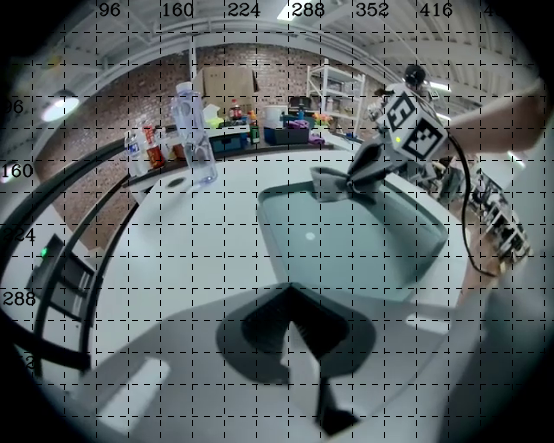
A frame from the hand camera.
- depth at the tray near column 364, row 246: 15.9 centimeters
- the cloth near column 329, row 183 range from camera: 24.0 centimeters
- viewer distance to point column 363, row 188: 23.7 centimeters
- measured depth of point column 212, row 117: 50.1 centimeters
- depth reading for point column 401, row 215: 19.8 centimeters
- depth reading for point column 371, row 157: 21.9 centimeters
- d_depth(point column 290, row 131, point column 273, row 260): 45.2 centimeters
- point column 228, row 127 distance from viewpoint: 47.8 centimeters
